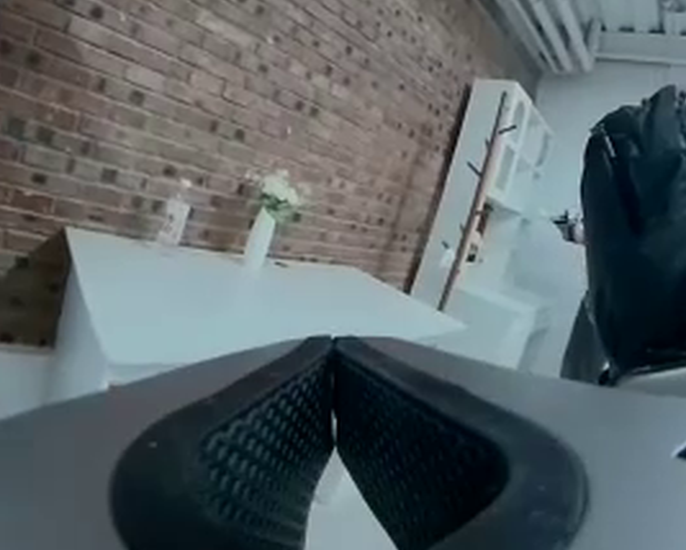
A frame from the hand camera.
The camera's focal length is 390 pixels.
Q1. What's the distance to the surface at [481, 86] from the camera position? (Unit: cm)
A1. 192.2 centimetres

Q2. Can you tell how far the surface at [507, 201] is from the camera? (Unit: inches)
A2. 85.6 inches

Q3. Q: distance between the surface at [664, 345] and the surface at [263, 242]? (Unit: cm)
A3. 113.2 centimetres

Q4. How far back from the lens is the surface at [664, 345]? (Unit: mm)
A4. 168 millimetres

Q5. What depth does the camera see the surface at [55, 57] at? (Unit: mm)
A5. 694 millimetres

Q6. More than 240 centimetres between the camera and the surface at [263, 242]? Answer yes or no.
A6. No

